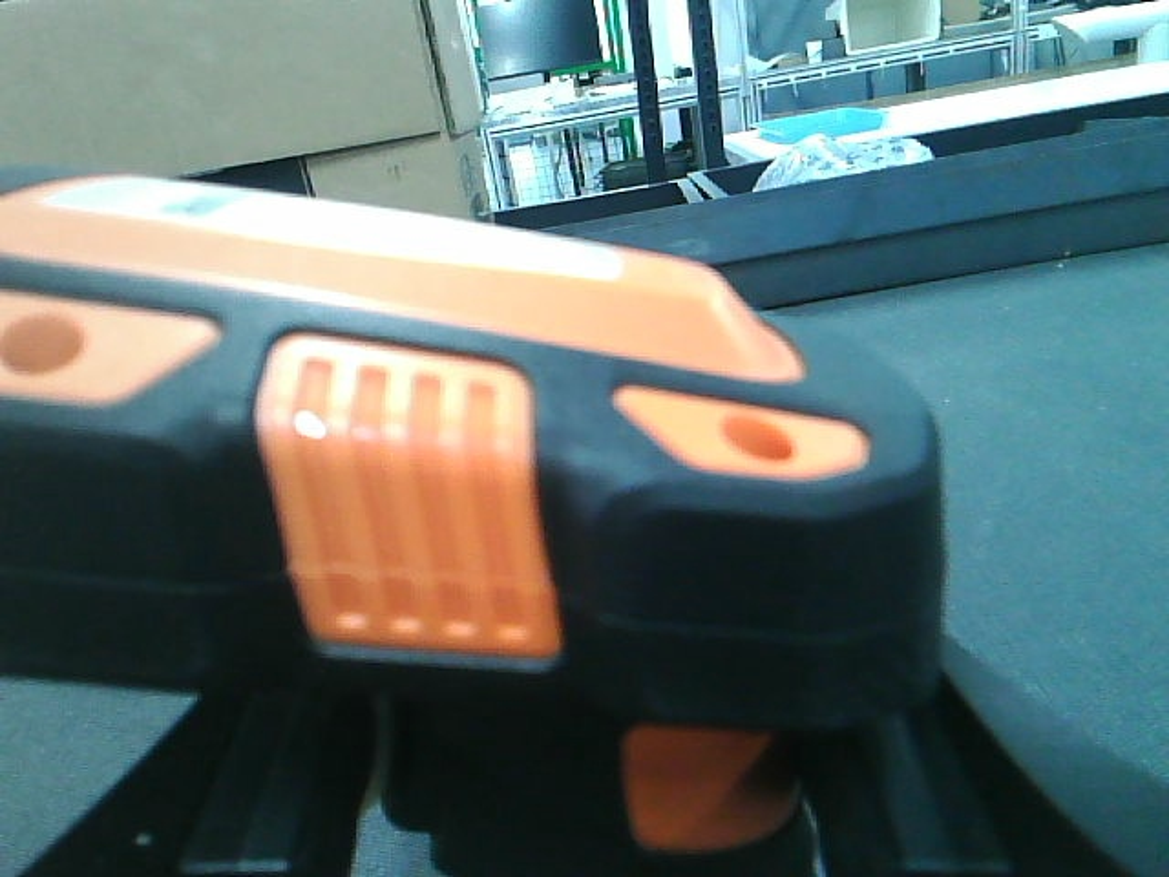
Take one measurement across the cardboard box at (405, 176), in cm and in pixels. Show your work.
Actual span ~ 14.5 cm
Opposite edges: (309, 176), (484, 176)
Apparent span = 484 - 309 = 175 px
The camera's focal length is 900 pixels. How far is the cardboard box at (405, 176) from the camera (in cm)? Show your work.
Distance = focal length * actual span / apparent span = 900 * 14.5 / 175 = 74.6 cm
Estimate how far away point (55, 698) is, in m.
0.356
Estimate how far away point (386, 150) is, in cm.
69.0
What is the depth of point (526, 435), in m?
0.064
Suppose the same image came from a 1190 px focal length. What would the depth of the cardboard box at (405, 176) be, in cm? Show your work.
Distance = focal length * actual span / apparent span = 1190 * 14.5 / 175 = 98.6 cm
